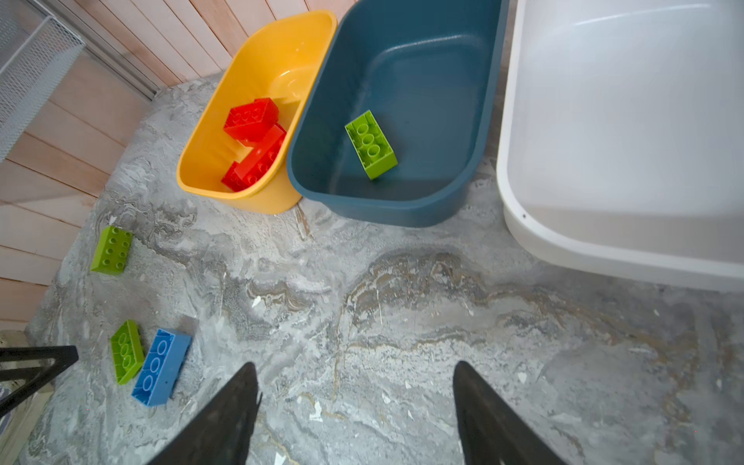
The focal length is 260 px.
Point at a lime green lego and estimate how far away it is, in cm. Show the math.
Pixel: (373, 149)
Edges: (357, 152), (384, 137)
Apparent size = √((384 − 357)² + (152 − 137)²) = 31 px
Real size ≈ 3.2 cm
Depth = focal length × real size ÷ apparent size = 260 × 3.2 ÷ 31 = 26.8 cm
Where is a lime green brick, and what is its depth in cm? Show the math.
Pixel: (125, 341)
Edges: (123, 324), (132, 378)
Apparent size = √((132 − 123)² + (378 − 324)²) = 55 px
Real size ≈ 7.0 cm
Depth = focal length × real size ÷ apparent size = 260 × 7.0 ÷ 55 = 33.1 cm
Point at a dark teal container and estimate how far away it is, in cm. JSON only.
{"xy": [414, 54], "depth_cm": 32.1}
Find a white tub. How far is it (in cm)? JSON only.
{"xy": [621, 167], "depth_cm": 19.5}
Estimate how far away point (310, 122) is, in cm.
25.8
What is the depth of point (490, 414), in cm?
6.9
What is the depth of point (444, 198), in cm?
17.6
